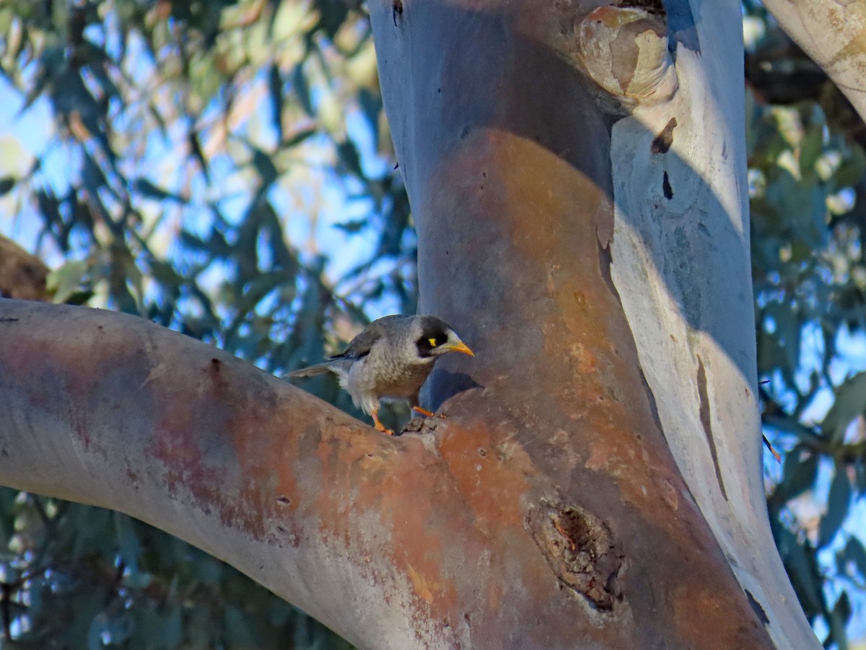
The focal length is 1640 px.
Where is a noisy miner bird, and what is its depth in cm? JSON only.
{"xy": [390, 362], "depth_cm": 178.0}
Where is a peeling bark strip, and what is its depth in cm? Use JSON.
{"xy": [709, 423], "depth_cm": 144.0}
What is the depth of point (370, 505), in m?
1.272
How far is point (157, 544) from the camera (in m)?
2.271
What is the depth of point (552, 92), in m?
1.495
